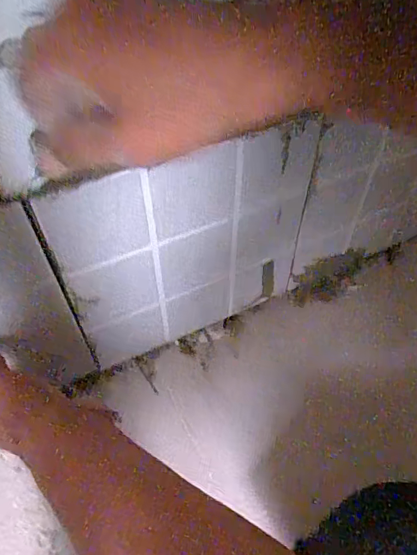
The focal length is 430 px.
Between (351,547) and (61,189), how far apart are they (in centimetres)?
35.3

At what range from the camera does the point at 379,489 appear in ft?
1.21

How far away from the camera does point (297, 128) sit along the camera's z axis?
1.168 feet

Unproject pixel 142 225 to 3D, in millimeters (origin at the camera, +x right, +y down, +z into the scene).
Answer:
(-55, -43, 357)

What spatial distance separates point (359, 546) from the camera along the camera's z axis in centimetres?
34.1

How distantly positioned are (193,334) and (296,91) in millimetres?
302

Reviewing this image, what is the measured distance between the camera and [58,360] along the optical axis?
0.43m

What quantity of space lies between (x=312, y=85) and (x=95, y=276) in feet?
0.76

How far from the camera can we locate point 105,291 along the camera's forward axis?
39.4cm

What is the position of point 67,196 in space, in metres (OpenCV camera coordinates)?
(-0.101, -0.058, 0.307)

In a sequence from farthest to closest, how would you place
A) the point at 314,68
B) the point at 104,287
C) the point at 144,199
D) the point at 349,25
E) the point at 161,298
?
the point at 161,298 > the point at 104,287 > the point at 144,199 > the point at 314,68 > the point at 349,25

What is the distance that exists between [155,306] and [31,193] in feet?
0.62

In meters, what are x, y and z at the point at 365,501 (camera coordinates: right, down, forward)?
(0.134, 0.191, 0.365)

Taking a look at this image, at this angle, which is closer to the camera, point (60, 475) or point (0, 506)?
point (60, 475)

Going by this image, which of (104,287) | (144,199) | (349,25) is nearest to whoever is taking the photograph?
(349,25)

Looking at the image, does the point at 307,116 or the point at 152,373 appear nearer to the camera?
the point at 307,116

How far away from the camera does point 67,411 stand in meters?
0.30

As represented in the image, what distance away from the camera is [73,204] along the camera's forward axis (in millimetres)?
313

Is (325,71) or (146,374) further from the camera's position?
(146,374)

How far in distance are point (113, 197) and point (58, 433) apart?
0.17 m

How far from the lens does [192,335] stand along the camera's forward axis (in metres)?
0.52

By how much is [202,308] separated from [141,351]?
0.286ft

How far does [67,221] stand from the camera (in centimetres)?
32.3
